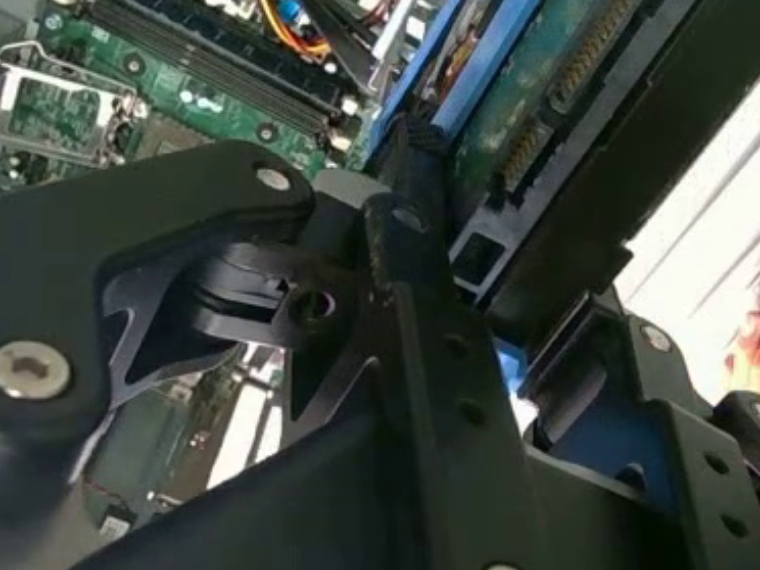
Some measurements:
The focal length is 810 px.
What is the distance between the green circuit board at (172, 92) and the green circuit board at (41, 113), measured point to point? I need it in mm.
74 millimeters.
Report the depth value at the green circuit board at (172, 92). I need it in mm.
422 millimeters.
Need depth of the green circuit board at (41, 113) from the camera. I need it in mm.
431 millimeters.
